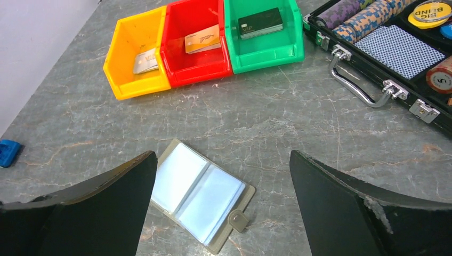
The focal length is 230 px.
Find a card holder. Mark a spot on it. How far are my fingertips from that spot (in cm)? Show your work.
Where the fingertips would meet: at (223, 155), depth ≈ 14.9 cm
Card holder: at (201, 197), depth ≈ 33.3 cm
Ahead = object depth - fingertip depth = 33.3 - 14.9 = 18.4 cm
Right of the fingertips ≈ -3.2 cm
Down from the fingertips ≈ 8.1 cm
Total distance = sqrt(ahead^2 + right^2 + down^2) = sqrt(18.4^2 + (-3.2)^2 + 8.1^2) = 20.4 cm
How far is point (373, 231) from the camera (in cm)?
6.6
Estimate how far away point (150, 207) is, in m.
0.362
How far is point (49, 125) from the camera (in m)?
0.526
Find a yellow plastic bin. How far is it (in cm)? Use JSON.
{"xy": [138, 30], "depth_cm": 51.1}
